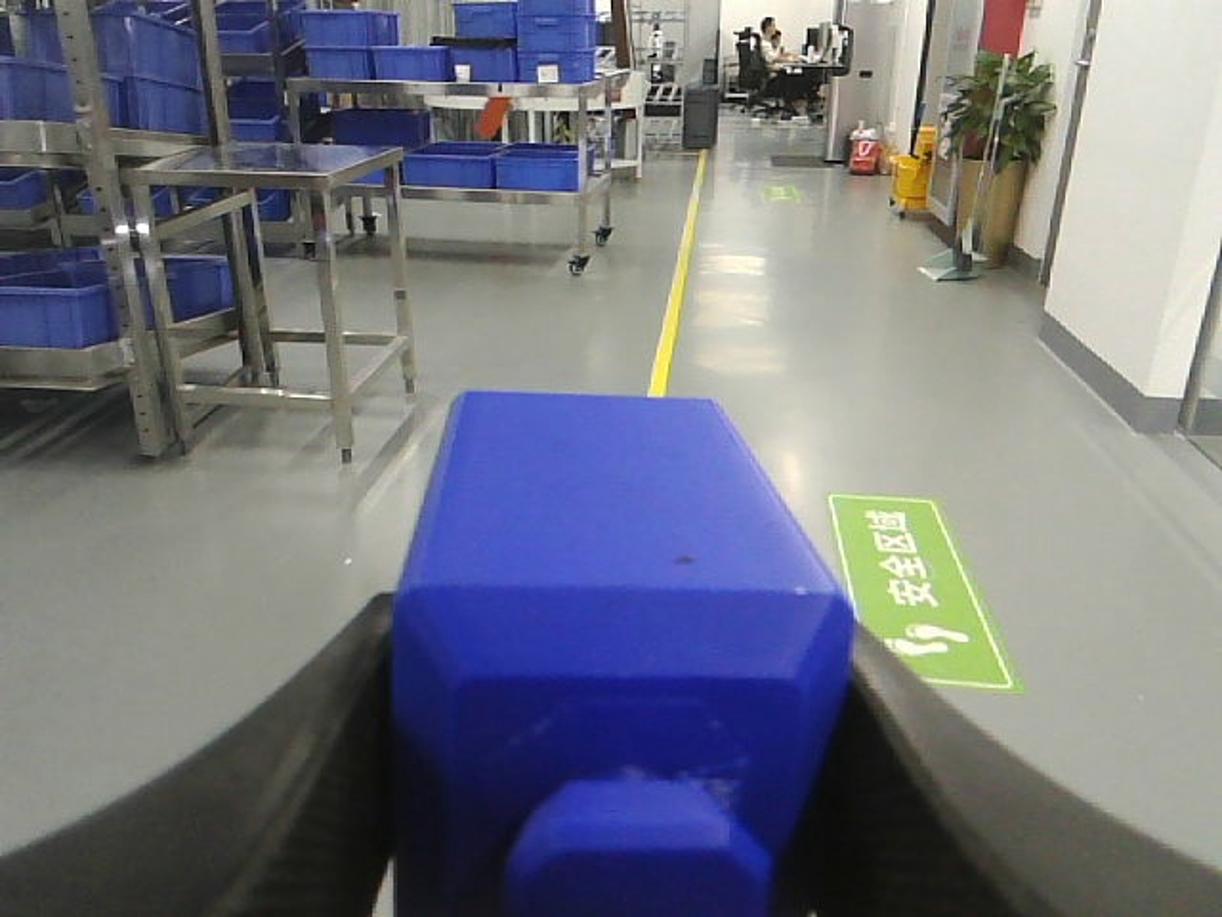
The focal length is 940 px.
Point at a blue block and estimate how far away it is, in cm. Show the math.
Location: (621, 575)
Opposite edges: (392, 654), (850, 654)
Span in pixels = 850 - 392 = 458 px
True span ≈ 4.4 cm
Depth = focal length · true span / span in pixels = 940 · 4.4 / 458 = 9.0 cm
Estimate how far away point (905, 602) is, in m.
1.98
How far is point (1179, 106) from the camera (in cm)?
271.3
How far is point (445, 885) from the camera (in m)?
0.09
